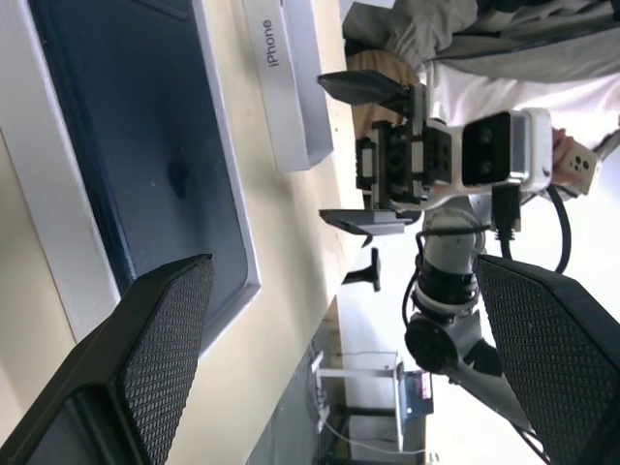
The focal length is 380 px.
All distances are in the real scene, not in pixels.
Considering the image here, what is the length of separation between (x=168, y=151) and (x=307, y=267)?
23.3 centimetres

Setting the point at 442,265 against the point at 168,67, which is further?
the point at 442,265

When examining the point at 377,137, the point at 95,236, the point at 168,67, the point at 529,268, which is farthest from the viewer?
the point at 377,137

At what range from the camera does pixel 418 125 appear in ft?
0.811

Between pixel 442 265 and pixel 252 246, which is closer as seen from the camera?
pixel 252 246

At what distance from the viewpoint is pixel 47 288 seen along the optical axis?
0.372ft

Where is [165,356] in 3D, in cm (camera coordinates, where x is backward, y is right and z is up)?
(-7.0, -2.7, -2.3)

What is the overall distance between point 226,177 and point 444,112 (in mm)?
830

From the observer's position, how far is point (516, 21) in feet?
2.704

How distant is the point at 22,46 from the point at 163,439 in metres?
0.103

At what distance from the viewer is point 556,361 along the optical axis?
0.069 meters

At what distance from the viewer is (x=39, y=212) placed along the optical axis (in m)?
0.111

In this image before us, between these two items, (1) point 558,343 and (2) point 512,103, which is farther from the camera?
(2) point 512,103

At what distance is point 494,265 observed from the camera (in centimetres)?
9.3

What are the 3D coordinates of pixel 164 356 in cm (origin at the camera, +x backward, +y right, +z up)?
(-6.9, -2.7, -2.3)

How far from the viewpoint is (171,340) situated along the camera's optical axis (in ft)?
0.239

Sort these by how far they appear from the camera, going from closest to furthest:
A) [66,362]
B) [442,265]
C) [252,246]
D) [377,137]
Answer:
[66,362]
[252,246]
[377,137]
[442,265]

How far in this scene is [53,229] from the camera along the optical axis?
0.112 m

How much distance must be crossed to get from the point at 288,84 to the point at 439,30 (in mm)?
692

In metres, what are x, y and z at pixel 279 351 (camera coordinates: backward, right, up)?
(-0.286, -0.025, -0.088)

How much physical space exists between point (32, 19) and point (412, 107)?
0.678 ft

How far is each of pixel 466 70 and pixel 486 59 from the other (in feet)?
0.152

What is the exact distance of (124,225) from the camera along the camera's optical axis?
0.388 feet
